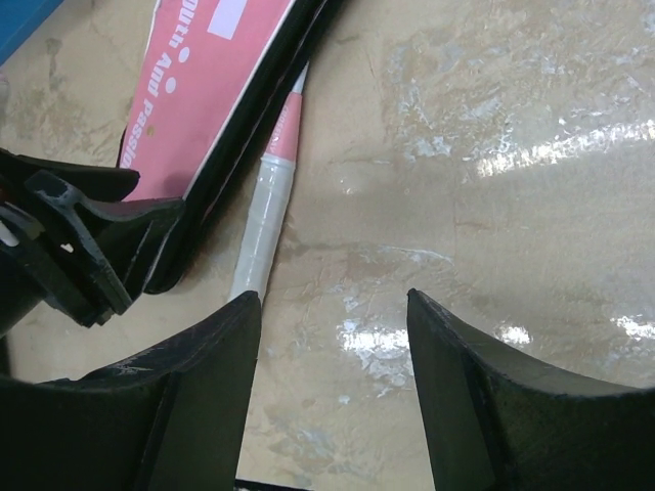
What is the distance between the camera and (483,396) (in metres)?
0.072

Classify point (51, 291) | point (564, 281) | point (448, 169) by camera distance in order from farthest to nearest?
point (448, 169) > point (564, 281) > point (51, 291)

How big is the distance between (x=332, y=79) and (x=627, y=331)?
228mm

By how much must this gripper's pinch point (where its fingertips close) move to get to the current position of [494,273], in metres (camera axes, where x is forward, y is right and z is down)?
(0.080, 0.092, -0.005)

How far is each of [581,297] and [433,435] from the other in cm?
14.6

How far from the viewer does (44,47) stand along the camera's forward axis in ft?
1.450

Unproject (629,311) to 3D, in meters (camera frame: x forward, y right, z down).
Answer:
(0.199, 0.147, 0.030)

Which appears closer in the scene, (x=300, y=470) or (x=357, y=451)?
(x=357, y=451)

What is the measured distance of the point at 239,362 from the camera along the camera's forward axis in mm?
116

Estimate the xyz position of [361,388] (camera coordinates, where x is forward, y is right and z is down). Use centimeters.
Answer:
(27.7, 1.8, 9.4)

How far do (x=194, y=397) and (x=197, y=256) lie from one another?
11.09 inches

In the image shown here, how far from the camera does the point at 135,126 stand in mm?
324

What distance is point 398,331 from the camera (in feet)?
0.855

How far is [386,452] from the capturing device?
271mm

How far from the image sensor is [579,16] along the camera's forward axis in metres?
0.201

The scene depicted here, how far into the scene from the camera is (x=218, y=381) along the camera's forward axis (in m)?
0.097

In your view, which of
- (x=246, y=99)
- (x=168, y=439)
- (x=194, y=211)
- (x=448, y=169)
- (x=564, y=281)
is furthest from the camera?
(x=194, y=211)

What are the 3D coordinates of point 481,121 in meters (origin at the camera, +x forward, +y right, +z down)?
(0.227, 0.083, -0.074)

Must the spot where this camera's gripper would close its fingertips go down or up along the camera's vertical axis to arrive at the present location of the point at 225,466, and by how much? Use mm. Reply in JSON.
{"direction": "down", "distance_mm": 37}

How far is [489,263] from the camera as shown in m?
0.230

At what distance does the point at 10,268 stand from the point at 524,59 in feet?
0.892

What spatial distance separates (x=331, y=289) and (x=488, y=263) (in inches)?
4.21

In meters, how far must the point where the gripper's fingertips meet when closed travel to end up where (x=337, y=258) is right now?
0.130

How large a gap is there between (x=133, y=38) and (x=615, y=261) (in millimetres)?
421

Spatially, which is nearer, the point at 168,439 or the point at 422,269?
the point at 168,439

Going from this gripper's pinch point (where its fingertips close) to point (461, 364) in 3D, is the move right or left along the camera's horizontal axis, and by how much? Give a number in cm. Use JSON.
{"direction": "right", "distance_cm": 2.7}

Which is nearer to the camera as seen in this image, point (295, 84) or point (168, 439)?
point (168, 439)
